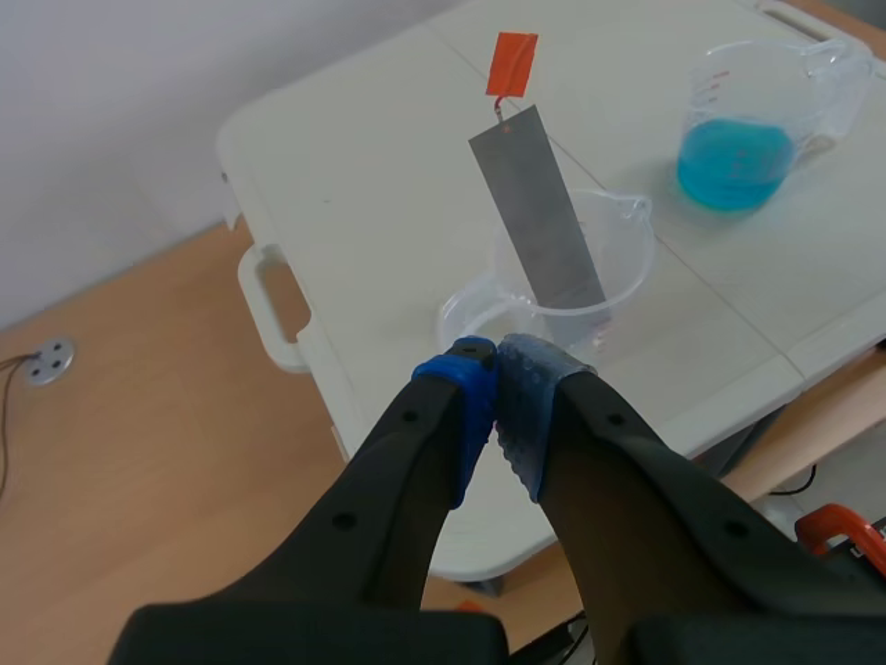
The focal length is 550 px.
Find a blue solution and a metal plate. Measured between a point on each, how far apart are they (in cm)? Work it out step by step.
Blue solution: pixel (734, 162), depth ≈ 36.3 cm
Metal plate: pixel (57, 353), depth ≈ 73.8 cm
Offset in the image plane ≈ 74.0 cm
Depth offset = 73.8 − 36.3 = 37.5 cm
Distance = √(offset in the image plane² + depth offset²) = √(74.0² + 37.5²) = 83.0 cm
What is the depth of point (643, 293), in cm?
38.5
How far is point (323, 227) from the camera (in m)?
0.470
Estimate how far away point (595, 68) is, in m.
0.519
